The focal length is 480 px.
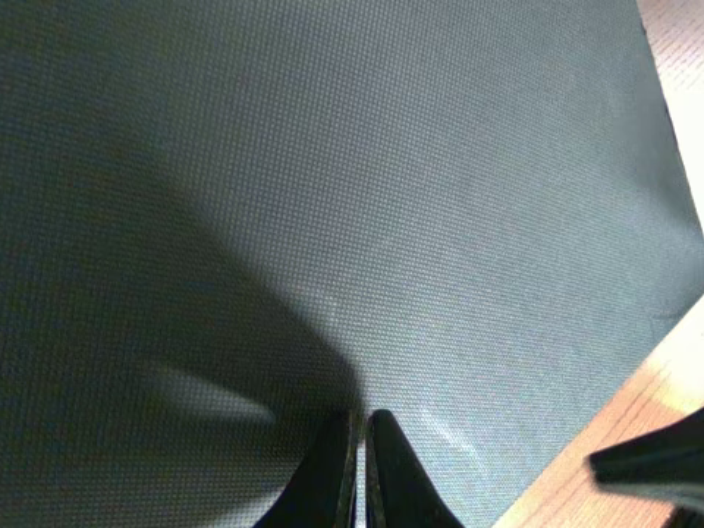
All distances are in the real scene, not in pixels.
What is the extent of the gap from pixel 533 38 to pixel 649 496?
0.152 m

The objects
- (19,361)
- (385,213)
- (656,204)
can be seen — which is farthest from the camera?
(656,204)

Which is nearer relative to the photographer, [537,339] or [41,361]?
[41,361]

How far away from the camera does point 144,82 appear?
7.1cm

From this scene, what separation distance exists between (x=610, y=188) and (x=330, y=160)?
8.3 cm

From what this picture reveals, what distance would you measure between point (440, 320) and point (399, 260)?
18 millimetres

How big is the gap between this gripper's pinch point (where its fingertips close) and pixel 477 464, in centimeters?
3.8

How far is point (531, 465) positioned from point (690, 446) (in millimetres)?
64

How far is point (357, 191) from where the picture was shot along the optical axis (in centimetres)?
9.0

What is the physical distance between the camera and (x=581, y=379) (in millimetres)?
131

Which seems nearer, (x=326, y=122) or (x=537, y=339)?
(x=326, y=122)

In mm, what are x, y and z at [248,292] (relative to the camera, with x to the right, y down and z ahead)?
(-18, 5, 82)

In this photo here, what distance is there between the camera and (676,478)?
148 millimetres

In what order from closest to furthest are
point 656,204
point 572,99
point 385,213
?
point 385,213 → point 572,99 → point 656,204

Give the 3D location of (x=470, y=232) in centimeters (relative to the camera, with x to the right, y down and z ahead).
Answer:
(2.6, -0.7, 10.5)

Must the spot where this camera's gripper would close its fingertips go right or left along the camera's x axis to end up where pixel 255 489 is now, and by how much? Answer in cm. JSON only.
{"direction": "left", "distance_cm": 1.8}

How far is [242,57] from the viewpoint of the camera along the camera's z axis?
0.077 metres

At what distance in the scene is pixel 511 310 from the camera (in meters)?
0.114

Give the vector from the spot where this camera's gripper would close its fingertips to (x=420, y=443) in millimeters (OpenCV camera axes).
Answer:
(14, 5, 9)

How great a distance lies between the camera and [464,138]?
0.332 feet

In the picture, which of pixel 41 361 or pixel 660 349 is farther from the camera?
pixel 660 349

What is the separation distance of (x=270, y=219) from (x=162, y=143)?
21 mm

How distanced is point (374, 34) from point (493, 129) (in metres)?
0.034

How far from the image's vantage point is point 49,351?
0.069 metres

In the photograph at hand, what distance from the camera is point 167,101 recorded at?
7.3 cm

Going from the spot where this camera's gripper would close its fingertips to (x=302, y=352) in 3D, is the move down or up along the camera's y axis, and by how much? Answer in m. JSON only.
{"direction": "up", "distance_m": 0.018}

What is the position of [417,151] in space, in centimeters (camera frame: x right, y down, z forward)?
(1.3, -2.3, 9.6)
